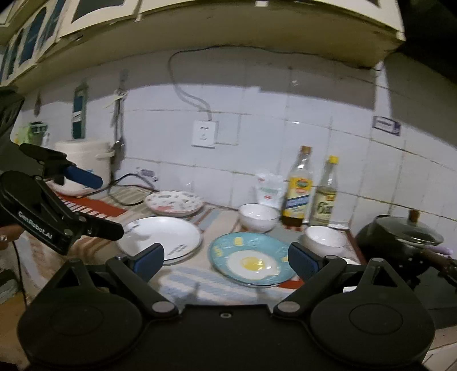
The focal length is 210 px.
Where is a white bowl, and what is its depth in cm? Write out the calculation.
Location: (264, 222)
Edge pixels: (239, 215), (277, 221)
Apparent size = sqrt((277 - 239)**2 + (221 - 215)**2) = 38 px
Physical size ~ 10.7 cm
Depth = focal length * physical size / apparent size = 210 * 10.7 / 38 = 59.1 cm
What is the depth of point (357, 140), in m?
0.595
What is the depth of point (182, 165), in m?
0.795
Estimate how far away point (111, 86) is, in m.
0.773
